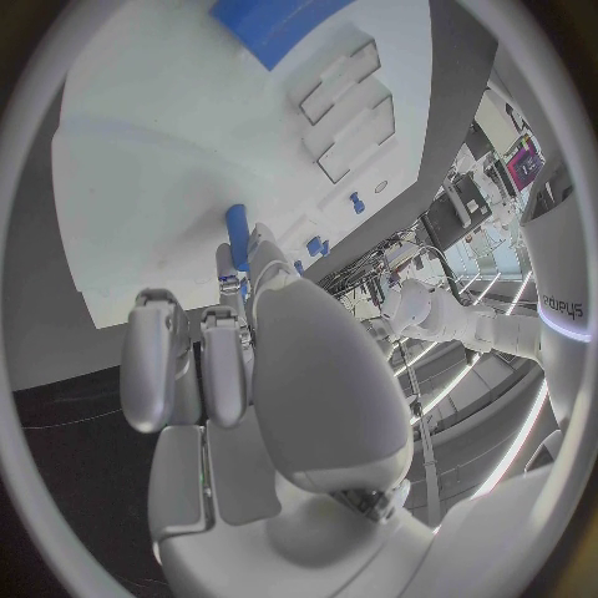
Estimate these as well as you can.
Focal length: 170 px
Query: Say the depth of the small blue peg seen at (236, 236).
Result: around 11.9 cm
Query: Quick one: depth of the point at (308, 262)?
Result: around 35.7 cm
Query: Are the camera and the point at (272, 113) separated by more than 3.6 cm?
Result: yes
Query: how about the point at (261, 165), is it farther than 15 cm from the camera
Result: no
